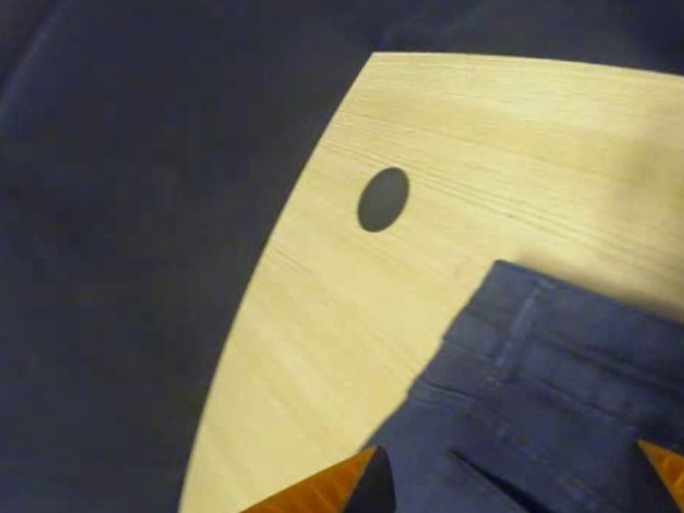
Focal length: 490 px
[request] Could you work out the distance between the surface at <516, 504> and the surface at <587, 491>?
[A] 4.0 centimeters
[B] 6.2 centimeters
[C] 15.2 centimeters
[D] 9.7 centimeters
[reply] A
[request] How far is the surface at <516, 504> from me, looking through this camera?
[A] 19.9 centimeters
[B] 39.1 centimeters
[C] 76.8 centimeters
[reply] A
[request] Say the depth of the surface at <587, 491>.
[A] 129.3 centimeters
[B] 66.3 centimeters
[C] 17.5 centimeters
[D] 34.0 centimeters
[reply] C
[request] I need to know which is nearer the camera, the surface at <561, 87> or the surface at <663, 473>.
[A] the surface at <663, 473>
[B] the surface at <561, 87>
[reply] A
[request] I'd like the distance from the camera to the surface at <620, 479>.
[A] 16.5 centimeters
[B] 9.6 centimeters
[reply] A
[request] Which is farther away in this picture, the surface at <378, 461> or the surface at <293, 435>?
[A] the surface at <293, 435>
[B] the surface at <378, 461>
[reply] A
